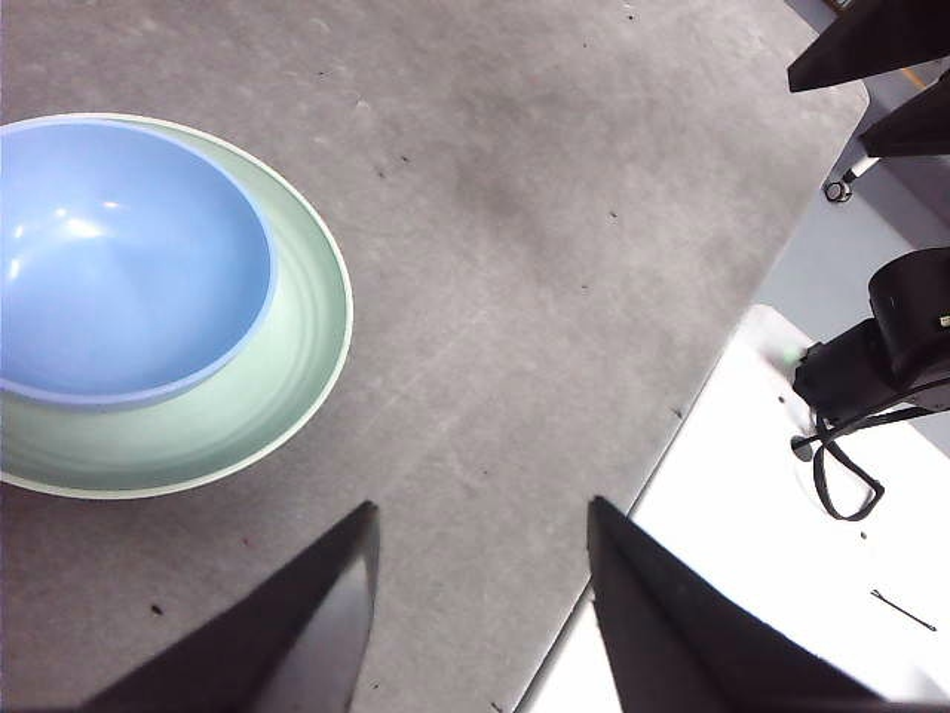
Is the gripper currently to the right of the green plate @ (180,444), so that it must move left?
yes
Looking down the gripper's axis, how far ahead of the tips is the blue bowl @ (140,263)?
21.2 centimetres
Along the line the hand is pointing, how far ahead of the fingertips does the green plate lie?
15.9 centimetres
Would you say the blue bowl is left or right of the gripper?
left
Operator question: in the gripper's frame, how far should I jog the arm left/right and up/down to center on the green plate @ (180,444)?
13.5 centimetres left, then 6.8 centimetres down
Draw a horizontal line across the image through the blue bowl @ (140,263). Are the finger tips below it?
yes
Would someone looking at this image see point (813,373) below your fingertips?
no
